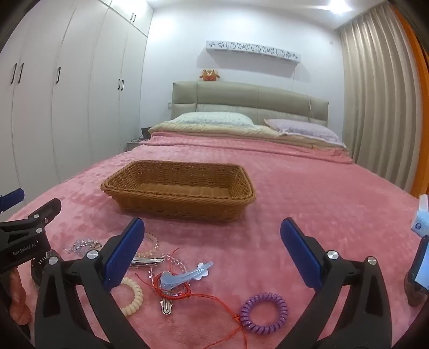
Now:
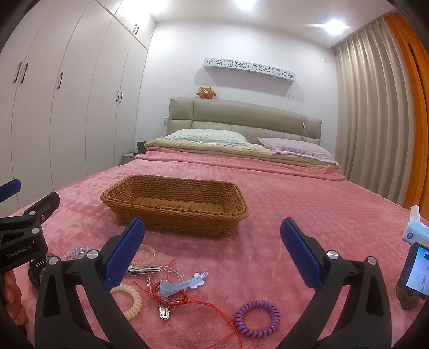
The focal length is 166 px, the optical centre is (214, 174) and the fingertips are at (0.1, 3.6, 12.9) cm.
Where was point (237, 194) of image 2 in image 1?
[243, 177]
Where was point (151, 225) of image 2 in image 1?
[154, 213]
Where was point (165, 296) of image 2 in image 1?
[167, 289]
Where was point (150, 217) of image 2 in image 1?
[153, 204]
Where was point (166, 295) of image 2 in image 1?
[168, 289]
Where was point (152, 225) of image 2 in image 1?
[155, 212]
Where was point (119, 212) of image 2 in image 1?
[121, 200]
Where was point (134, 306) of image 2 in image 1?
[135, 300]
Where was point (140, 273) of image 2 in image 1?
[141, 264]
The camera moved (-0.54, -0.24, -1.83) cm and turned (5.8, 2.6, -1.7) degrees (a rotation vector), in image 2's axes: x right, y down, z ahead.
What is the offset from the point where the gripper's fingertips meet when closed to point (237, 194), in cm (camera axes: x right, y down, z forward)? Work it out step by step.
In image 1: (243, 177)
Lens distortion: small
Without the rotation = (243, 177) rotated by (-5.8, -2.6, 1.7) degrees = (235, 195)
Disparity in x = 235 − 237 = -2 px, too small to triangulate
Depth by eye ≈ 36.0 cm
Right of the camera = (x − centre x) × depth ÷ focal length = (237 − 214) × 36.0 ÷ 166 = 5.0 cm
Down from the camera = (y − centre y) × depth ÷ focal length = (194 − 174) × 36.0 ÷ 166 = 4.3 cm
From the fingertips = (right, down, depth) − fingertips = (5.0, 4.3, 36.0) − (0.1, 3.6, 12.9) = (4.9, 0.7, 23.1) cm
Would closing now pinch that exact spot? no
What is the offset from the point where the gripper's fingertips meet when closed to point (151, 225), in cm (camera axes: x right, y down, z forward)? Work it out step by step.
In image 1: (154, 213)
Lens distortion: small
Without the rotation = (154, 213) rotated by (-5.8, -2.6, 1.7) degrees = (142, 230)
Disparity in x = 142 − 151 = -9 px, too small to triangulate
Depth by eye ≈ 29.1 cm
Right of the camera ≈ -12.0 cm
Down from the camera ≈ 9.8 cm
From the fingertips = (right, down, depth) − fingertips = (-12.0, 9.8, 29.1) − (0.1, 3.6, 12.9) = (-12.1, 6.2, 16.2) cm
Would closing now pinch that exact spot? no
